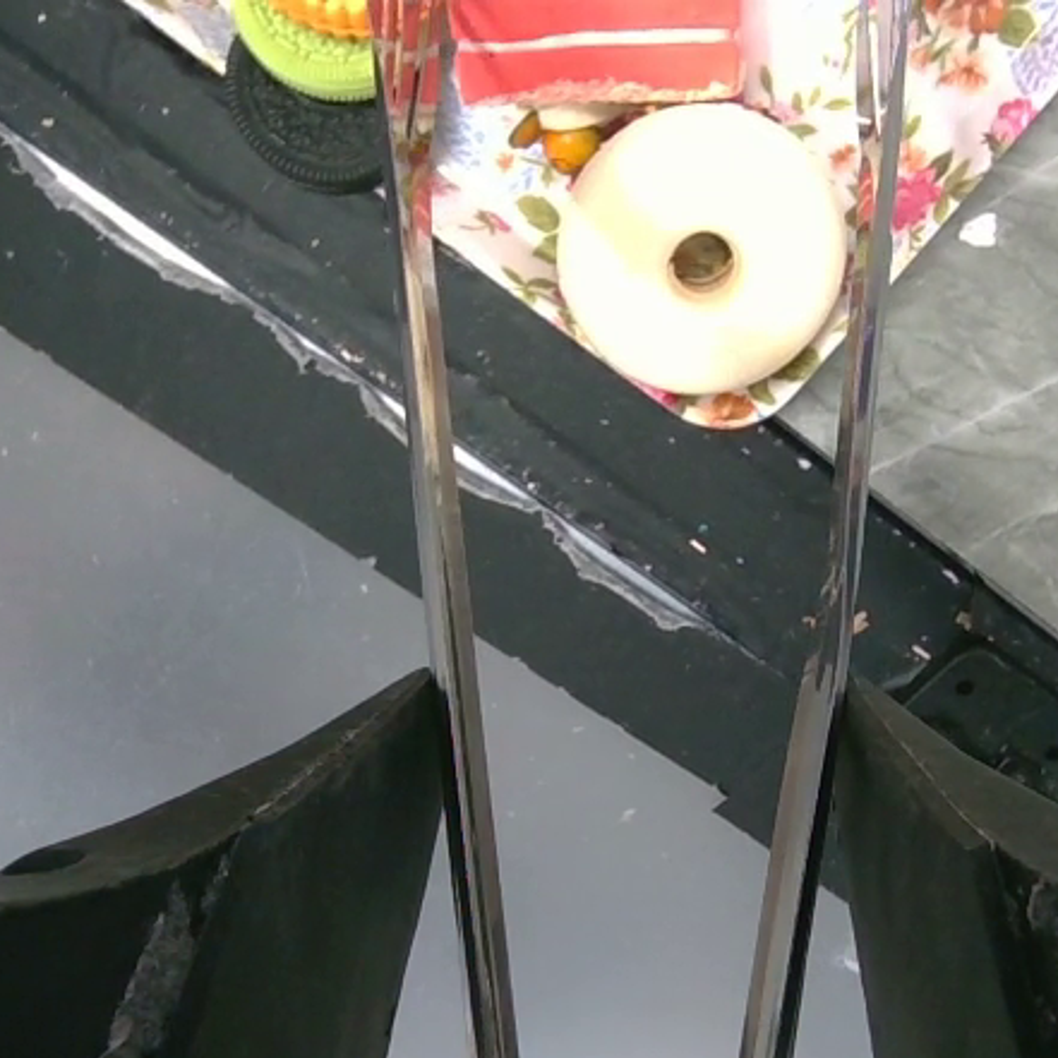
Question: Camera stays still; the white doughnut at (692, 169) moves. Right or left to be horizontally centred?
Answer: Left.

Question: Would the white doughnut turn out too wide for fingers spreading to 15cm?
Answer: No.

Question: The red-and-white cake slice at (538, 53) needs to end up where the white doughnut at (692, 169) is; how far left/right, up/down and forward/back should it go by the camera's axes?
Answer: Right 3.5cm, down 2.5cm, forward 0.2cm.

